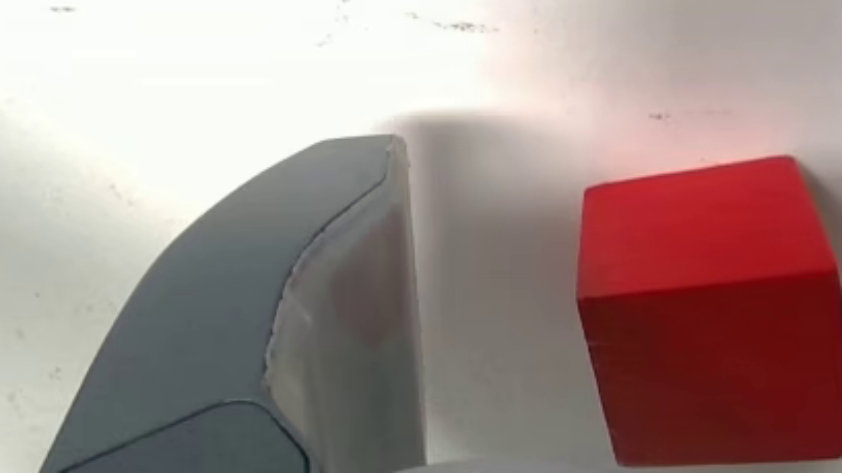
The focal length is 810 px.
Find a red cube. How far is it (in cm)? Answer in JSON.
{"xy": [713, 310], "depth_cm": 12.7}
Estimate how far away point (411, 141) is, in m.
0.170
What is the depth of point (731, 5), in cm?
14.2
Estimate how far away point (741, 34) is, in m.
0.145
